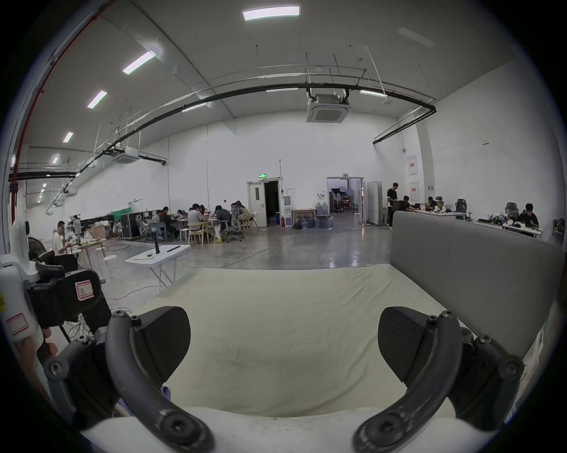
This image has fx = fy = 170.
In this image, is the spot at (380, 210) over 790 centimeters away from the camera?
Nope.
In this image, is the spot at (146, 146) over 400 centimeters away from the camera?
Yep.
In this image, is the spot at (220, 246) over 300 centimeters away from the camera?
Yep.
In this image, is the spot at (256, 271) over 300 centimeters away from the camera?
Nope.
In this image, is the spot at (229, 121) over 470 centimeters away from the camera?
Yep.
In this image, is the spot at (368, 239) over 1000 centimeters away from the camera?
Nope.
